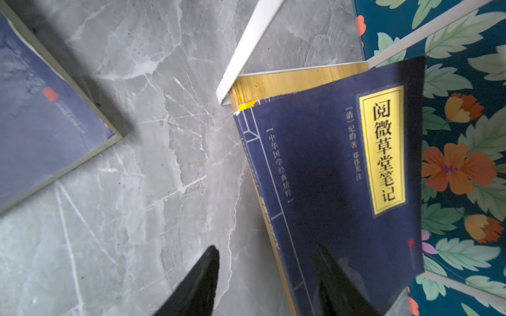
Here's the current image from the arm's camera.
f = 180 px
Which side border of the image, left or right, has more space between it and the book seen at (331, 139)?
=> left
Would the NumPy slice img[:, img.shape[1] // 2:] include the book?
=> yes
